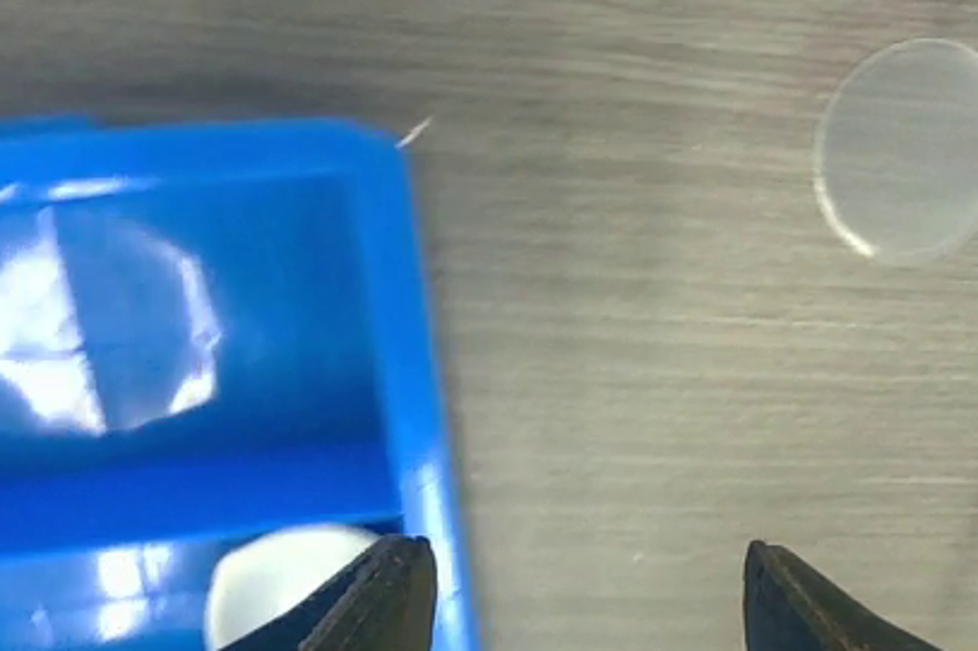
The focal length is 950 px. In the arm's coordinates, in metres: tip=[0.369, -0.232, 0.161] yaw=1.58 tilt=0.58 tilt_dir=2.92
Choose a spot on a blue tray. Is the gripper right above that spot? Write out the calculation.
Blue tray: at (133, 351)
Spot straight below the gripper: (520, 358)
Error right in the image ≈ -0.110 m
Error up in the image ≈ 0.005 m
Image right, in the arm's axes = (cos(yaw), sin(yaw)) = (cos(1.58), sin(1.58)) = (-0.009, 1.000)
Image up, in the arm's axes = (-sin(yaw), cos(yaw)) = (-1.000, -0.009)
Move = error right · image right + error up · image up = -0.110 · (-0.009, 1.000) + 0.005 · (-1.000, -0.009) = (-0.004, -0.110) m
New position = tip + move = (0.369, -0.232) + (-0.004, -0.110) = (0.365, -0.342) m
Length of the move = √((-0.004)² + (-0.110)²) = 0.110 m
Lined up (within 0.02 m)? 0.110 ≥ 0.02, so no
